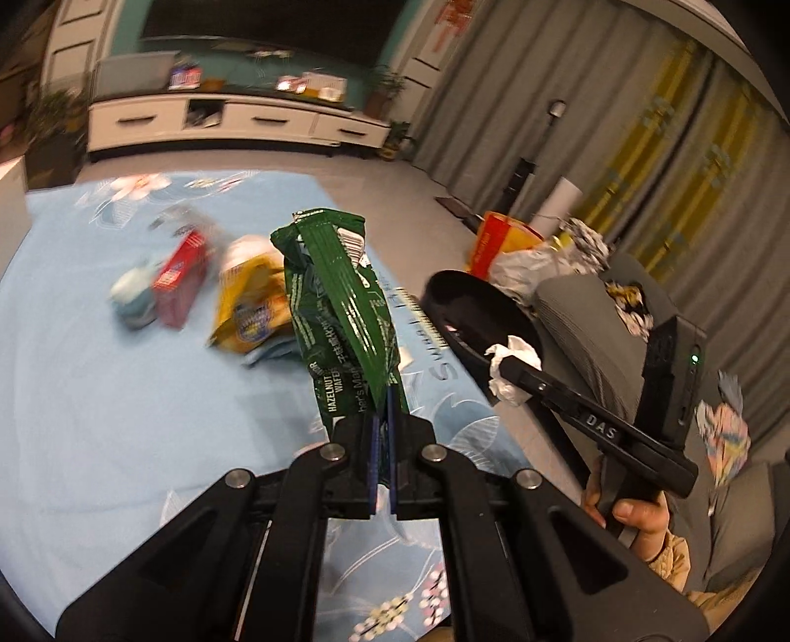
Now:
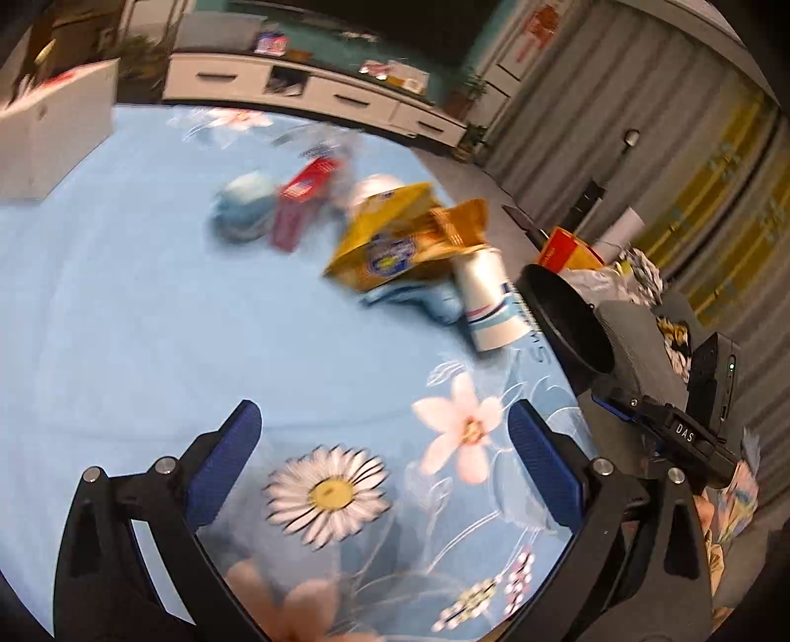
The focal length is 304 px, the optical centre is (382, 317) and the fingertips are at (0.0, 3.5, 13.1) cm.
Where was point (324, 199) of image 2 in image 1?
[203, 269]
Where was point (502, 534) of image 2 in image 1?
[408, 555]
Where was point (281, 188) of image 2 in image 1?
[154, 280]
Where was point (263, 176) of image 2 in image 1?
[143, 269]
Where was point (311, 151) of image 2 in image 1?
[182, 229]
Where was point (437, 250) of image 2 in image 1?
[287, 312]
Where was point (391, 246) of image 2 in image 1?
[254, 313]
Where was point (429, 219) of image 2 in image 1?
[276, 285]
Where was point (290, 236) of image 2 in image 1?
[174, 317]
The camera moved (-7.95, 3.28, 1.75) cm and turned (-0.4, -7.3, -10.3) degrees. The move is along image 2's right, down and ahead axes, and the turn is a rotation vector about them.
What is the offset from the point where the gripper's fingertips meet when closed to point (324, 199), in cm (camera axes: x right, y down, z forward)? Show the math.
Same point in image 1: (203, 269)
Lens distortion: too large to triangulate
Estimated depth ≈ 28.3 cm
Right of the camera ≈ -5.8 cm
Down from the camera ≈ -11.8 cm
From the fingertips = (right, down, depth) − fingertips = (-5.8, -11.8, 28.3) − (0.0, 3.5, 13.1) = (-5.8, -15.3, 15.2) cm
Would the fingertips close on that exact spot? no
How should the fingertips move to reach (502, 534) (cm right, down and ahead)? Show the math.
Same point in image 1: (408, 555)
Lens distortion: too large to triangulate
Estimated depth ≈ 16.7 cm
Right of the camera ≈ 8.8 cm
Down from the camera ≈ 15.8 cm
From the fingertips = (right, down, depth) − fingertips = (8.8, 15.8, 16.7) − (0.0, 3.5, 13.1) = (8.8, 12.3, 3.6) cm
Would the fingertips close on that exact spot? no
